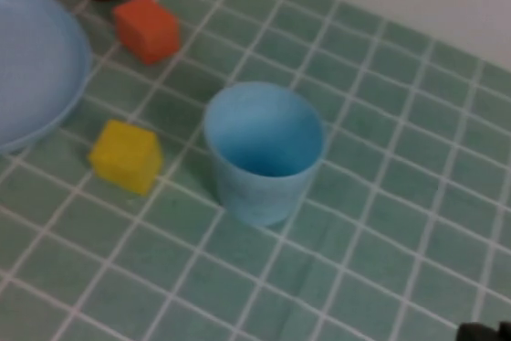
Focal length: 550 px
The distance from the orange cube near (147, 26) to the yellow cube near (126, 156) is 5.1 inches.
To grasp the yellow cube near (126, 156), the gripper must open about 2.0 inches.
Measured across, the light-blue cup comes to 2.9 inches.
